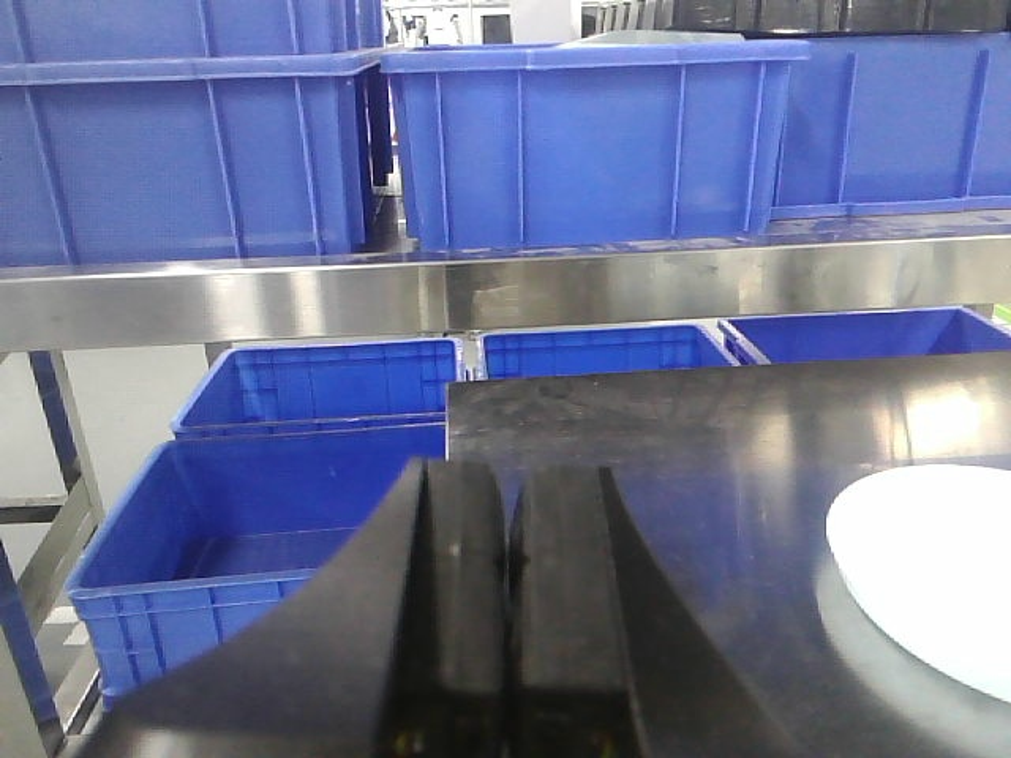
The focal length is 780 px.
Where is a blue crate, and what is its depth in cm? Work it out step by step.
Position in the image: (594, 142)
Edge pixels: (400, 150), (779, 135)
Span in the image = √((779 − 400)² + (150 − 135)²) = 379 px
Actual span ≈ 32.0 cm
Distance = focal length × actual span ÷ span in the image = 780 × 32.0 ÷ 379 = 65.9 cm
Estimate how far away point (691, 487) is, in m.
0.489
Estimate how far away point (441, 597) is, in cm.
8.8
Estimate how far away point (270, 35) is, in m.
0.599
